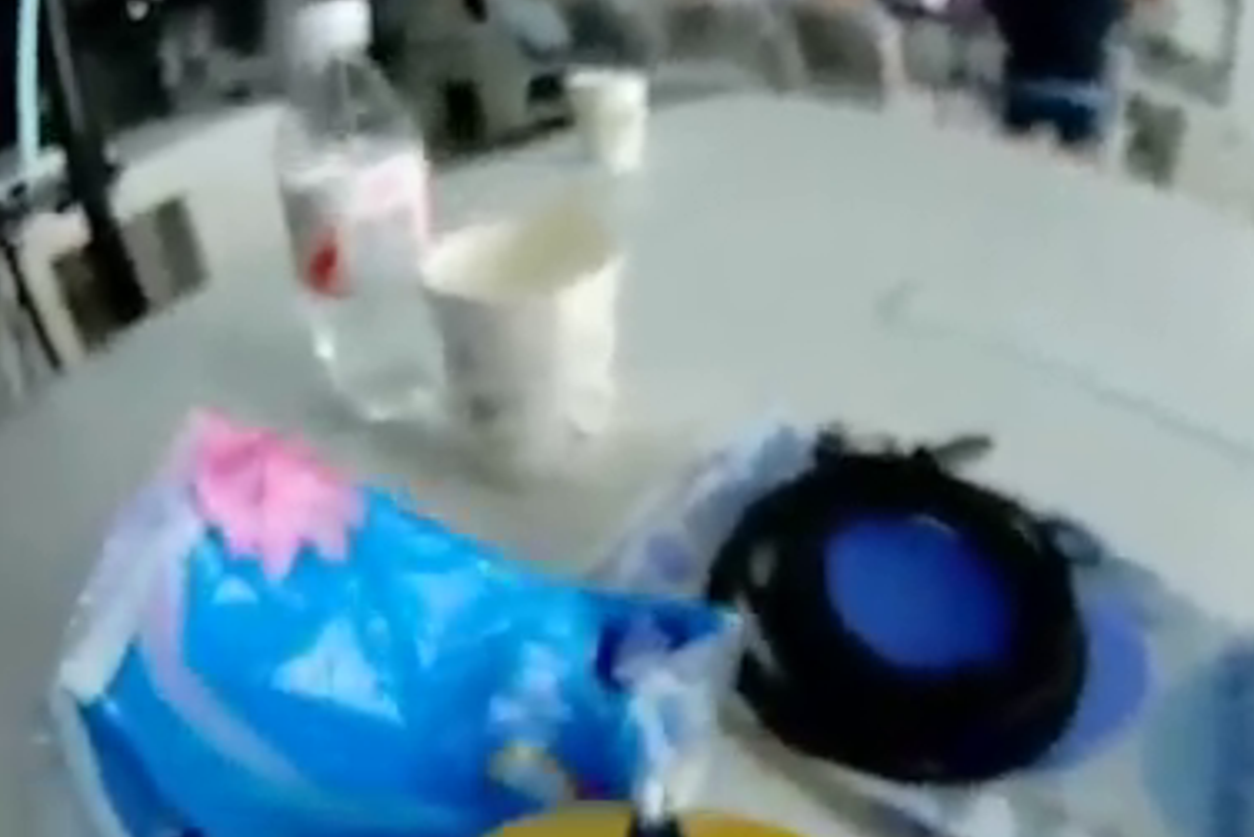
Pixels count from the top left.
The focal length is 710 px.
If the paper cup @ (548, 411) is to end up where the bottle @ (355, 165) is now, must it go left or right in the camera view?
Left.

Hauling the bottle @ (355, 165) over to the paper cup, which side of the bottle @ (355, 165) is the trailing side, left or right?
Left.

